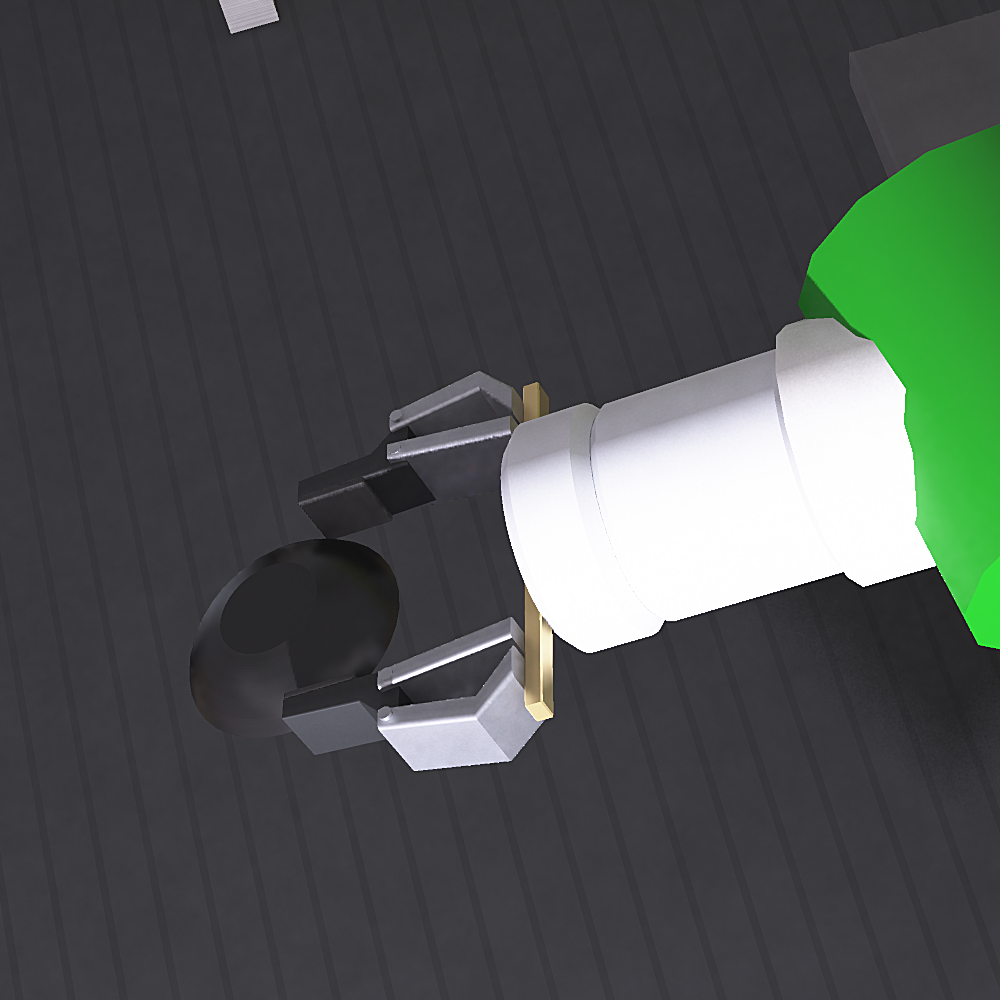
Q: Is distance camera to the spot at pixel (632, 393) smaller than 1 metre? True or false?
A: False.
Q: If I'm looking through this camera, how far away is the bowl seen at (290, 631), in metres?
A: Around 0.84 metres.
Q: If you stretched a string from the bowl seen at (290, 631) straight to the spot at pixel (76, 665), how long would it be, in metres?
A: Around 1.19 metres.
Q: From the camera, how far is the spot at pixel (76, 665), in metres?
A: Around 2.00 metres.
